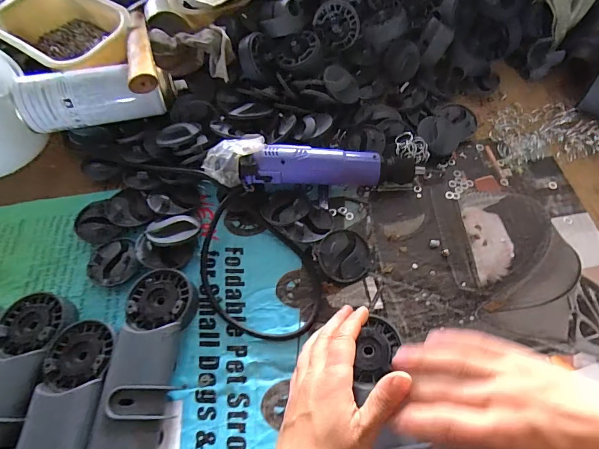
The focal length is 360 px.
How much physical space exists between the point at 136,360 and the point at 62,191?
29.9 centimetres

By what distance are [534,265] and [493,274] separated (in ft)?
0.153

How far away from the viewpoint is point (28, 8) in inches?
23.50

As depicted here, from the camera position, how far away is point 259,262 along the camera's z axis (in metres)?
0.408

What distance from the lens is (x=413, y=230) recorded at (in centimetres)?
40.4

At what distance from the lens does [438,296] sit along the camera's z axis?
0.367 metres

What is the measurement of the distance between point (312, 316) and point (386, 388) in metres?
0.127

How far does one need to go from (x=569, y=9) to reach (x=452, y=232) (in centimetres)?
35.7

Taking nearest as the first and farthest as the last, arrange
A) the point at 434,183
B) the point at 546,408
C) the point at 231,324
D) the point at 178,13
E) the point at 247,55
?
the point at 546,408 → the point at 231,324 → the point at 434,183 → the point at 247,55 → the point at 178,13

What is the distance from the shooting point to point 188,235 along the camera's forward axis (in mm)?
415

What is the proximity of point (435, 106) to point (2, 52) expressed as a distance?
1.926 ft

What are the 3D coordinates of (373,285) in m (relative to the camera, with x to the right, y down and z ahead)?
(0.082, 0.066, 0.381)

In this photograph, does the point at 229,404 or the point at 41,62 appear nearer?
the point at 229,404

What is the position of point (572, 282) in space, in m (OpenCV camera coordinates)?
(0.293, 0.063, 0.353)

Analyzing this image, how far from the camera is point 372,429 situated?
25.4 centimetres

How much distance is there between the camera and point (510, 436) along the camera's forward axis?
8.35 inches

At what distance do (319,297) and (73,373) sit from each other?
24.3cm

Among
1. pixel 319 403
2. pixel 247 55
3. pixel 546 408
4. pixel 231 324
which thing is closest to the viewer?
pixel 546 408

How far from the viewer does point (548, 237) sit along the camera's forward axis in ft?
1.242

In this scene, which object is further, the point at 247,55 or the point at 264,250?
the point at 247,55

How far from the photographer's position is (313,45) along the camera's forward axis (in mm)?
492

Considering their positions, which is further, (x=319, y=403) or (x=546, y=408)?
(x=319, y=403)

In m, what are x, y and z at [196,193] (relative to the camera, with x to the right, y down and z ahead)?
(-0.124, -0.039, 0.456)
